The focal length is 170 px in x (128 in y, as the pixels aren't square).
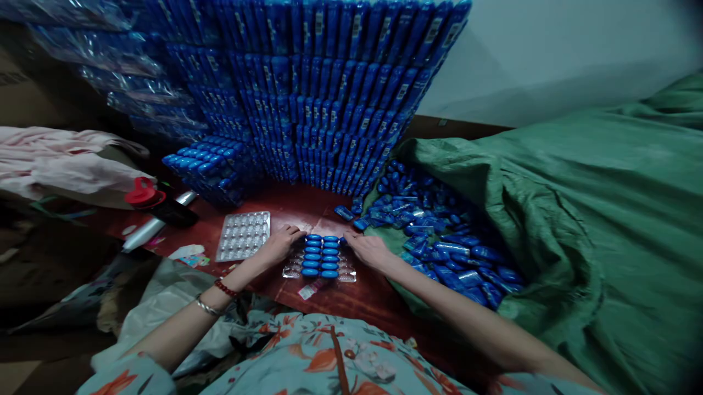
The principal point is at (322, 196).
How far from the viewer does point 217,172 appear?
41.3 cm

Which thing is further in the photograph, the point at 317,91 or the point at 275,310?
the point at 275,310

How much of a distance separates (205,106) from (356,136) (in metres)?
0.37

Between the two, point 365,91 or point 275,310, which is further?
point 275,310

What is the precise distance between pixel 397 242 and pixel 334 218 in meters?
0.20

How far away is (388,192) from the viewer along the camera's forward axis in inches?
22.29

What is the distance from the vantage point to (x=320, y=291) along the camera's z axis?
39.3 centimetres

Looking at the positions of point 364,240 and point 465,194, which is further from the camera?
point 465,194

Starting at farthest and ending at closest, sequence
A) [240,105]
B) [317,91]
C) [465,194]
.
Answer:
[465,194]
[240,105]
[317,91]

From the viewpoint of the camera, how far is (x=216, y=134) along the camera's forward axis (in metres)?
0.48

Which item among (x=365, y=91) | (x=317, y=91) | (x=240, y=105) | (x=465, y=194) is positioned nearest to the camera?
(x=365, y=91)

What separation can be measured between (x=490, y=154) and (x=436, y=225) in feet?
0.83

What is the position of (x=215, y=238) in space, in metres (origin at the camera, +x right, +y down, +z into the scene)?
(-0.296, 0.154, 0.479)

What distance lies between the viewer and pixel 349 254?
444 mm

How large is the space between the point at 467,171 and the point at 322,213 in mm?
396

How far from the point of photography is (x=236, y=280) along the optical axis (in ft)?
1.01

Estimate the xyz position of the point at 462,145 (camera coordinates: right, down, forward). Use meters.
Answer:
(0.347, -0.168, 0.428)

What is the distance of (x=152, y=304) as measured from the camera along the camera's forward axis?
509 mm

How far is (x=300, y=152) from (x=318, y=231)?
30.3 centimetres

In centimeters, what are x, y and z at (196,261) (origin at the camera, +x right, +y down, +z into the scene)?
(-31.3, 21.6, 43.1)

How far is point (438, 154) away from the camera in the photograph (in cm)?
45.8

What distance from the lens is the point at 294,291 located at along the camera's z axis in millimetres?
389

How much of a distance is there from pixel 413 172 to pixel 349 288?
462 mm
